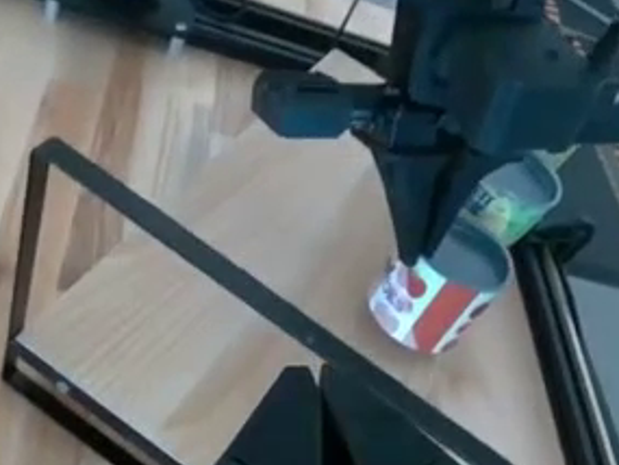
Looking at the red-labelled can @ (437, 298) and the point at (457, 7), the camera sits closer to the point at (457, 7).
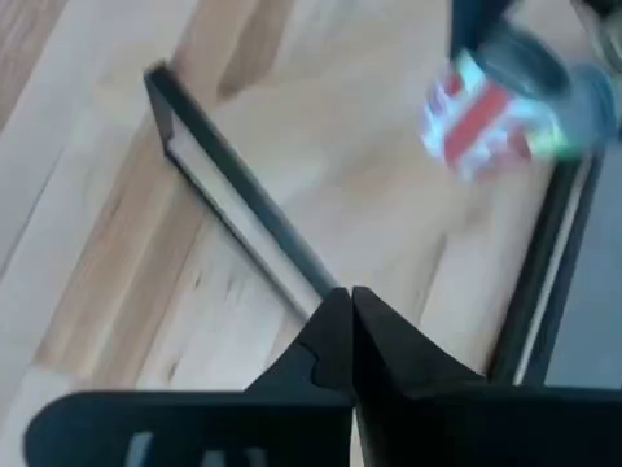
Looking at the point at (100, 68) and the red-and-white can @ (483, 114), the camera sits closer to the red-and-white can @ (483, 114).
